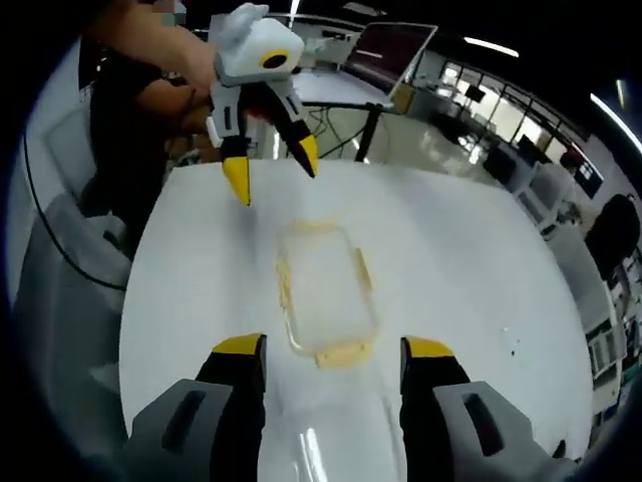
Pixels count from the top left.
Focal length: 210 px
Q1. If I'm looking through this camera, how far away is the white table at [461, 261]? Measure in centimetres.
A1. Close to 33.7 cm.

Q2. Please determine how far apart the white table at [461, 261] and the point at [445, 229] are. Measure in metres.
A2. I'd say 0.079 m.

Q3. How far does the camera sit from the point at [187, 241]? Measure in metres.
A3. About 0.260 m.

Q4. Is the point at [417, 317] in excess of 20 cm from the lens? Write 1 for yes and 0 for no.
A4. 1

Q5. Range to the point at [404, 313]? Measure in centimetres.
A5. I'd estimate 25.6 cm.

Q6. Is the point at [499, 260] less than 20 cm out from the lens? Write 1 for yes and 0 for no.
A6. 0

